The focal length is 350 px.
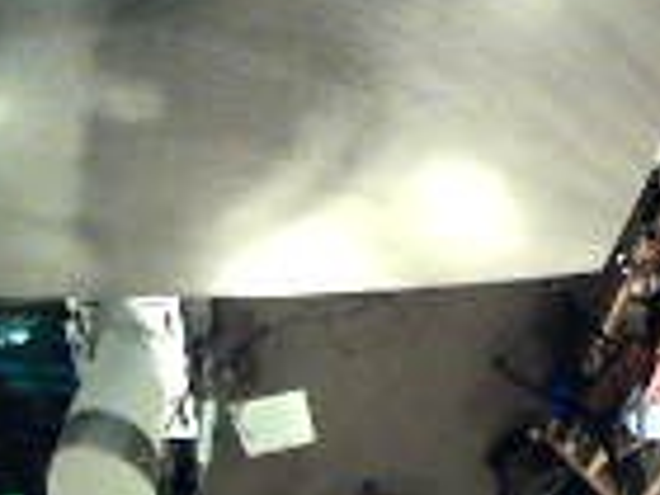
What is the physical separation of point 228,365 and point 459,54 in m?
1.167

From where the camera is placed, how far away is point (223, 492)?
1.419 m

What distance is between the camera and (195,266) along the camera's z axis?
289 millimetres

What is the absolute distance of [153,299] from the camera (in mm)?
356

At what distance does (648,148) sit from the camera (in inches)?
12.64

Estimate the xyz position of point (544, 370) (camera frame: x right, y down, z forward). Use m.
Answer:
(1.100, 0.662, 1.561)

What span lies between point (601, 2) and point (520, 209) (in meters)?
0.246

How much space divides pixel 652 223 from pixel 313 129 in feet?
6.068

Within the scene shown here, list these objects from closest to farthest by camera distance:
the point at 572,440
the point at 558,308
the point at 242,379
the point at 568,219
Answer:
the point at 568,219
the point at 242,379
the point at 558,308
the point at 572,440

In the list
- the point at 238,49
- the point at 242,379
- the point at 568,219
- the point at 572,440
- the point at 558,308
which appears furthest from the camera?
the point at 572,440

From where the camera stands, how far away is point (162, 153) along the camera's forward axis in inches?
10.15

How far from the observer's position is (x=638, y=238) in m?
1.322

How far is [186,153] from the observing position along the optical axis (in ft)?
0.856

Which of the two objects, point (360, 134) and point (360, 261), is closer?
point (360, 134)

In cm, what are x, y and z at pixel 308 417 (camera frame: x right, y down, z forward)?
(-11.7, 65.8, 135.9)

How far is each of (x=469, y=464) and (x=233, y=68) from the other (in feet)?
7.072

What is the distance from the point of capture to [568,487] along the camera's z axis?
1560mm

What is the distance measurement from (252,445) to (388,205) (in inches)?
54.33

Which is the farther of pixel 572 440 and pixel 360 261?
pixel 572 440

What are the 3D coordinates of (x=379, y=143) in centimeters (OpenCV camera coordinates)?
(3.6, -8.2, 28.0)

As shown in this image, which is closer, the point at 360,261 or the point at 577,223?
the point at 360,261

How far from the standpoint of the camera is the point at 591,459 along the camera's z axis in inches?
56.72

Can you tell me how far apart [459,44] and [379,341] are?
1176 mm
